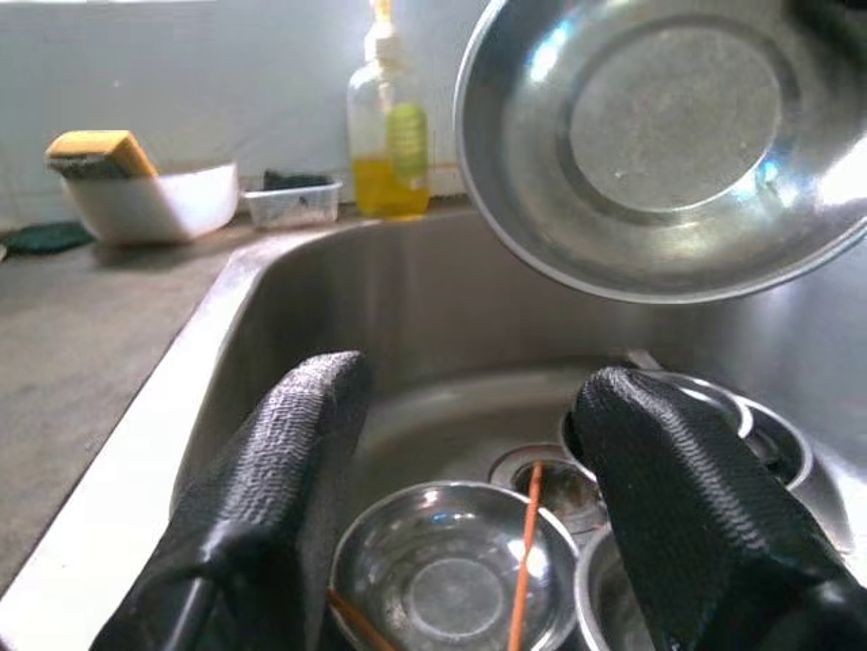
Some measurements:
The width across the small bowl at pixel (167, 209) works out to 5.6cm.
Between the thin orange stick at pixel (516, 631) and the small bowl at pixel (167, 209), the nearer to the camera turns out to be the thin orange stick.
